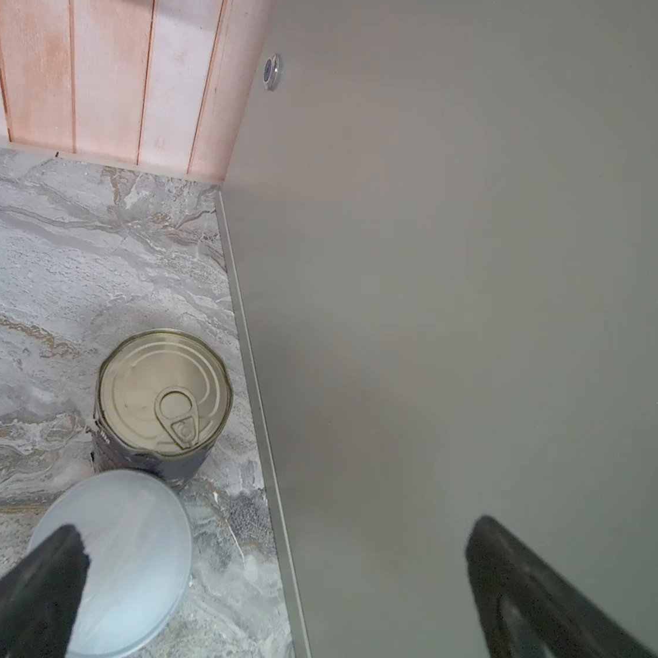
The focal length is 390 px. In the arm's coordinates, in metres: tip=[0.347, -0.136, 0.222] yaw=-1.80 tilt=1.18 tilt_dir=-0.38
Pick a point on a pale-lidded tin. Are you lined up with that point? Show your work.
Pale-lidded tin: at (138, 557)
Going straight down, the gripper lands at: (182, 606)
Error right in the image ≈ -0.024 m
Error up in the image ≈ 0.017 m
Image right, in the arm's axes = (cos(yaw), sin(yaw)) = (cos(-1.80), sin(-1.80)) = (-0.227, -0.974)
Image up, in the arm's axes = (-sin(yaw), cos(yaw)) = (0.974, -0.227)
Move = error right · image right + error up · image up = -0.024 · (-0.227, -0.974) + 0.017 · (0.974, -0.227) = (0.022, 0.020) m
Target = tip + move = (0.347, -0.136) + (0.022, 0.020) = (0.369, -0.116) m
Distance to move = √(0.022² + 0.020²) = 0.030 m
Lined up (within 0.02 m)? 0.030 ≥ 0.02, so no
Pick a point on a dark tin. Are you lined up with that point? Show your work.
Dark tin: at (163, 400)
Going straight down, the gripper lands at: (182, 606)
Error right in the image ≈ -0.026 m
Error up in the image ≈ 0.084 m
Image right, in the arm's axes = (cos(yaw), sin(yaw)) = (cos(-1.80), sin(-1.80)) = (-0.227, -0.974)
Image up, in the arm's axes = (-sin(yaw), cos(yaw)) = (0.974, -0.227)
Move = error right · image right + error up · image up = -0.026 · (-0.227, -0.974) + 0.084 · (0.974, -0.227) = (0.088, 0.006) m
Target = tip + move = (0.347, -0.136) + (0.088, 0.006) = (0.435, -0.130) m
Distance to move = √(0.088² + 0.006²) = 0.088 m
Lined up (within 0.02 m)? 0.088 ≥ 0.02, so no
